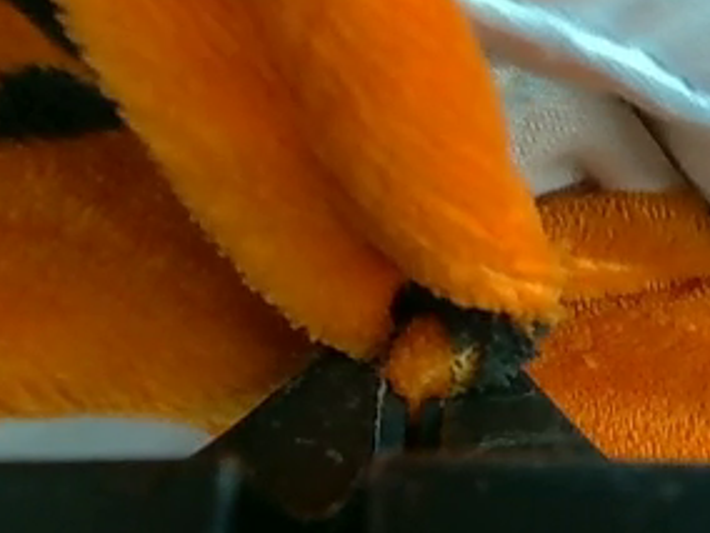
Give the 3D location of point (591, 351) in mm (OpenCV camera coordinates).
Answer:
(36, 13, 146)

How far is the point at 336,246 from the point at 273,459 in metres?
0.035

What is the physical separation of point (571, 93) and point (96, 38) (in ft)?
0.204

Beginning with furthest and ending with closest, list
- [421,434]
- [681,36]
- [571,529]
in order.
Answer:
[681,36] > [421,434] > [571,529]

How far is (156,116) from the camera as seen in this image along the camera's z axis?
10.9 cm

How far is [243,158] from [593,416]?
0.069m

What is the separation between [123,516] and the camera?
35mm

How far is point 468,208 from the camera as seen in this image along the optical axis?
10.4cm

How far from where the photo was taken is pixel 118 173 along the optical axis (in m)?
0.126

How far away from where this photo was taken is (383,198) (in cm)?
10.5

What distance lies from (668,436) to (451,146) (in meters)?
0.071

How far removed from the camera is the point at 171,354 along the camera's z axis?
129 millimetres

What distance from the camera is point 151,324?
0.128 m

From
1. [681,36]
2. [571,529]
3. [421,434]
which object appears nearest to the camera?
[571,529]

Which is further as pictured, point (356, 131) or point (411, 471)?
point (356, 131)

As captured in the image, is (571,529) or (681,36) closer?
(571,529)

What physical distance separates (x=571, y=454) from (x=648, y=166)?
73mm

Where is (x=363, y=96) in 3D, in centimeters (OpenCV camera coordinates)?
(0.1, -1.8, 10.2)

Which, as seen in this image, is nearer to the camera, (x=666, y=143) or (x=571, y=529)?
(x=571, y=529)

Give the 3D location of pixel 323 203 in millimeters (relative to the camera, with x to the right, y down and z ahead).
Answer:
(-3, -7, 111)

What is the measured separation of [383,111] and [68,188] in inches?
1.79

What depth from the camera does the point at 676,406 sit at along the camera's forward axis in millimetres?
148

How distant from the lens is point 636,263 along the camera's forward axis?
14.4 centimetres
